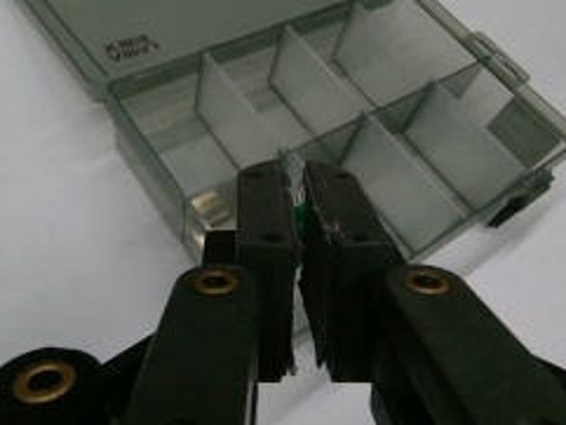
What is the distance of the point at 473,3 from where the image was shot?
1.232 feet

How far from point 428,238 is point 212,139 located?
11.5 cm

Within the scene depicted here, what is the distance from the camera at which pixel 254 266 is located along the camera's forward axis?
8.1 cm

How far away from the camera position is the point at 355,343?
8.5 centimetres

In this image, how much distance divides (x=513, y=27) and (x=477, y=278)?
21.6cm

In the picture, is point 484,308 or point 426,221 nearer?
point 484,308

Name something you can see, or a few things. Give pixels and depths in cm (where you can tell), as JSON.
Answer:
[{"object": "box", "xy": [351, 125], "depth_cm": 23.1}, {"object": "small green pin", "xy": [299, 214]}]

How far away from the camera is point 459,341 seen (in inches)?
2.50

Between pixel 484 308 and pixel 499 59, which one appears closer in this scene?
pixel 484 308

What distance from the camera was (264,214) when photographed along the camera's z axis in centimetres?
9.0

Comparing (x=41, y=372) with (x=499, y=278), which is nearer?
(x=41, y=372)

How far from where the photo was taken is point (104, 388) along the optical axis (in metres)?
0.063

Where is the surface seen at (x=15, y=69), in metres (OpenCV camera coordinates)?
(-0.137, -0.073, 0.252)

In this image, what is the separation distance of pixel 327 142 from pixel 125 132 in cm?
8.8

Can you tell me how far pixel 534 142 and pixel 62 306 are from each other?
24.8 centimetres

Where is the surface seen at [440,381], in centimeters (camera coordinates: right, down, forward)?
(1.8, 1.9, 5.9)

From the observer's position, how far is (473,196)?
0.880ft

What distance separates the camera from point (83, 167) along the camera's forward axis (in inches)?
9.15
